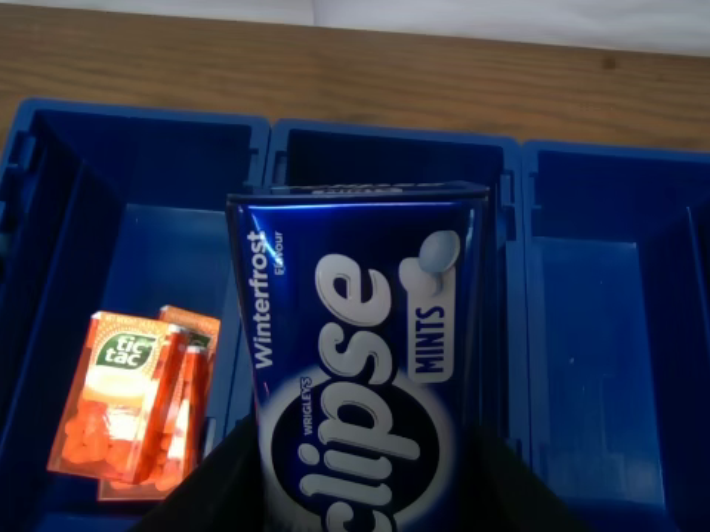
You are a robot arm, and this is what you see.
Prompt: Find the distance between the blue three-compartment tray near (394, 136) and the camera. Tell me briefly.
Response: I'd estimate 19.3cm.

Prompt: Find the depth of the dark blue mint pack near (360, 340). Tell me briefly.
Response: Maybe 7.0cm.

Prompt: For this photo, is the surface at (281, 212) or the surface at (590, 237) closer to the camera? Tell me briefly.
Response: Going with the surface at (281, 212).

Prompt: Camera distance of the surface at (700, 30)? Tell me briefly.
Response: Depth: 28.1cm.

Prompt: Does the camera see the surface at (212, 299) at a greater distance than the surface at (556, 179)? Reply YES or NO.
Response: YES

Prompt: I'm wondering how far the blue three-compartment tray near (394, 136) is from the surface at (281, 212). Tell me briefly.
Response: approx 13.6cm

